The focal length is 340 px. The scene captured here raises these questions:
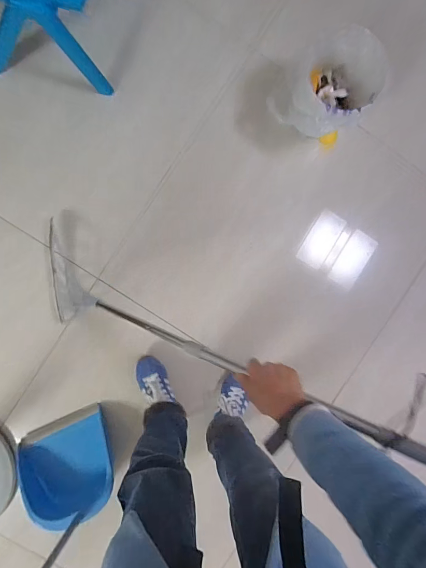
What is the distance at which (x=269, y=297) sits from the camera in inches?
39.56

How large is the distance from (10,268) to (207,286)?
575 mm

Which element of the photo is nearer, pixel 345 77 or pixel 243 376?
pixel 243 376

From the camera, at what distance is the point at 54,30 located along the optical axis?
0.764m

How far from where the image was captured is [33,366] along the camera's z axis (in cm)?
98.8

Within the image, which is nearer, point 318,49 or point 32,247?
point 318,49

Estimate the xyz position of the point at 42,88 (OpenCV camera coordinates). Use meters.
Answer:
(-0.504, -0.578, 0.996)

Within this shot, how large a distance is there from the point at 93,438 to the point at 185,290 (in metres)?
0.492

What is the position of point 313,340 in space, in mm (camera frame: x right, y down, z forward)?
(307, 171, 1025)

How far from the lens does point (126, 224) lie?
984mm

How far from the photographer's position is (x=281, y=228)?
3.256 feet

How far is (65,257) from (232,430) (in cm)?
63.6

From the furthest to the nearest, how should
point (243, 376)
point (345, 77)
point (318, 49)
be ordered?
point (345, 77)
point (318, 49)
point (243, 376)

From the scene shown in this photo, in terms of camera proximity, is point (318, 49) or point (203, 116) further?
point (203, 116)

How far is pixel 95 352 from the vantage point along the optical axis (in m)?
0.983

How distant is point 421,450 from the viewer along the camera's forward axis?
1.398 feet

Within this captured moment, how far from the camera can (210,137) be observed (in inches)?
38.10

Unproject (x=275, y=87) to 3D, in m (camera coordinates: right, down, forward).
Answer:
(0.167, -0.526, 0.901)

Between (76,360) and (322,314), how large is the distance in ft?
2.458

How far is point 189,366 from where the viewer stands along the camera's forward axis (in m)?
1.039

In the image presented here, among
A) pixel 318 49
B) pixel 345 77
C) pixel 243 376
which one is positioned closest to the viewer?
pixel 243 376

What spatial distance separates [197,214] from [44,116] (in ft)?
1.800

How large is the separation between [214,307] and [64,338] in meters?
0.442
